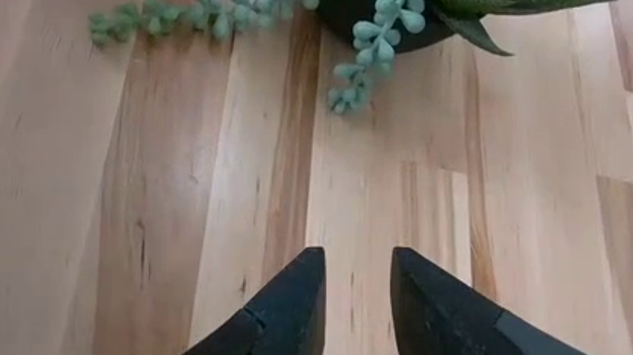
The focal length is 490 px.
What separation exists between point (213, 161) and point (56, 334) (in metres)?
0.09

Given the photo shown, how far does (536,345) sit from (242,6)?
20.7cm

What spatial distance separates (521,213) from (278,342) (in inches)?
9.26

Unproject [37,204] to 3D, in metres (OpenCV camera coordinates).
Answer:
(-0.106, 0.010, 0.186)

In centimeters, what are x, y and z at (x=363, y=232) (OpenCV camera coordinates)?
(2.2, 2.6, 23.0)

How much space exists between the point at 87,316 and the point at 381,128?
159 millimetres

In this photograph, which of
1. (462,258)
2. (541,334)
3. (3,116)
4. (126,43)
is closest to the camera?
(541,334)

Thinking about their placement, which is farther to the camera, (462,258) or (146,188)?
(462,258)

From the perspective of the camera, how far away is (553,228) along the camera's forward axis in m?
0.27

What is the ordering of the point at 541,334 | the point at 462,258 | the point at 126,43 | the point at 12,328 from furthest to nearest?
the point at 462,258, the point at 126,43, the point at 12,328, the point at 541,334

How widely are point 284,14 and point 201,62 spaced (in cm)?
4.7

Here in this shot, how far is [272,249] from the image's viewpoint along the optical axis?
21.2cm

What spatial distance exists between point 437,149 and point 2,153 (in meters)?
0.20

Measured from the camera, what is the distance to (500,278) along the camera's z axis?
24.8 centimetres

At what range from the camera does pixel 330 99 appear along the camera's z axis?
0.802 feet

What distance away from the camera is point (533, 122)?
0.964 feet

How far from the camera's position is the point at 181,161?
8.31 inches

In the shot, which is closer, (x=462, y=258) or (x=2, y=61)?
(x=2, y=61)

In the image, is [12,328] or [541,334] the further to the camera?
[12,328]

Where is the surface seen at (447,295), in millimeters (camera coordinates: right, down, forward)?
(21, 19, 80)

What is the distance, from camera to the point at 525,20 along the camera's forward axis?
0.32 m

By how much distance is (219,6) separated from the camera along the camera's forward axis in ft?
0.76

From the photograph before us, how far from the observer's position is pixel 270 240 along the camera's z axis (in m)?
0.21
